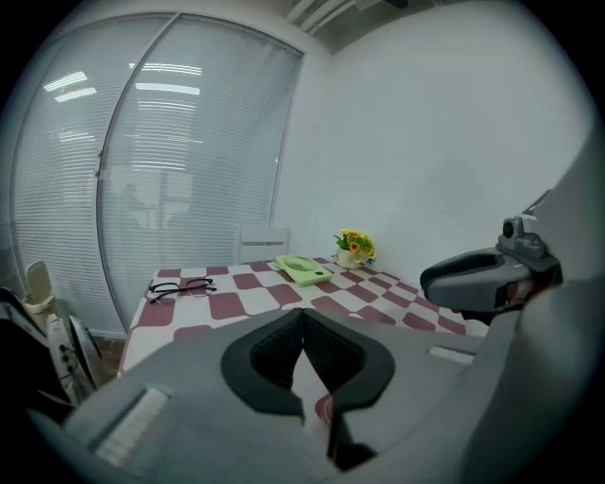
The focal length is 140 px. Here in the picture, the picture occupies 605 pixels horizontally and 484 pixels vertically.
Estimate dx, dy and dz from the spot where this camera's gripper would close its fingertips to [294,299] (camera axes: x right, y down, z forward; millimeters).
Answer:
(-25, 82, 208)

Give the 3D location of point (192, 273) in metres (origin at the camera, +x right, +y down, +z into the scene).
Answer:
(-0.297, 0.089, 0.327)

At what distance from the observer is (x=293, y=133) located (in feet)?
2.77

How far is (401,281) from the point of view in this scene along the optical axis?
50.1 centimetres

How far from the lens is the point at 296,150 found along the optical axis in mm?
892

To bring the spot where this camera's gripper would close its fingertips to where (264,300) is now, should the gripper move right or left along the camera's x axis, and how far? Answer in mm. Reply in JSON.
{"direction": "left", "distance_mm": 91}

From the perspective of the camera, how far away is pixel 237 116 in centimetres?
64.5

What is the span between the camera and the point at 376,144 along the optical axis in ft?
1.93

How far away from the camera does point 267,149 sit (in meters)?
0.81

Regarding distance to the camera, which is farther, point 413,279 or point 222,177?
point 222,177

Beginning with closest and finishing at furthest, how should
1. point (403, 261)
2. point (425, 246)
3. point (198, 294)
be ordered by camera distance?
point (198, 294) < point (425, 246) < point (403, 261)

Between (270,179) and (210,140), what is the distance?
43.2 cm

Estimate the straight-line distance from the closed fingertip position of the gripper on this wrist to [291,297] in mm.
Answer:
231

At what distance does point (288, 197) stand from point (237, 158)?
1.351 ft

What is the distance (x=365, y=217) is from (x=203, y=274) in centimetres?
69.7

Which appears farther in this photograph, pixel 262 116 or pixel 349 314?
pixel 262 116

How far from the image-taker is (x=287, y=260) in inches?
17.98

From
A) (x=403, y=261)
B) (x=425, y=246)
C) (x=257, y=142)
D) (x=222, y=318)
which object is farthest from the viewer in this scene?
(x=257, y=142)

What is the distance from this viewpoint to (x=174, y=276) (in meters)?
0.29

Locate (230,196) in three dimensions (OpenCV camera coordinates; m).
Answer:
(-0.422, -0.266, 0.769)

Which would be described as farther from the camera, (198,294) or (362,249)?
(362,249)

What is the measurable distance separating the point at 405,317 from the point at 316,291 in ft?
0.78

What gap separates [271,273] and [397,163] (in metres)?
0.69

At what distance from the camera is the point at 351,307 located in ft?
1.02

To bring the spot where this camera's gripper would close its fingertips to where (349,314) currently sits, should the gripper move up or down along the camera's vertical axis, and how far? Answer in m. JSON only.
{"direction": "down", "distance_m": 0.109}

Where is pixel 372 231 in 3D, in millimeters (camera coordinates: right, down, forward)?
(337, -47, 633)

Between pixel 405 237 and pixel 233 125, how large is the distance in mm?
1074
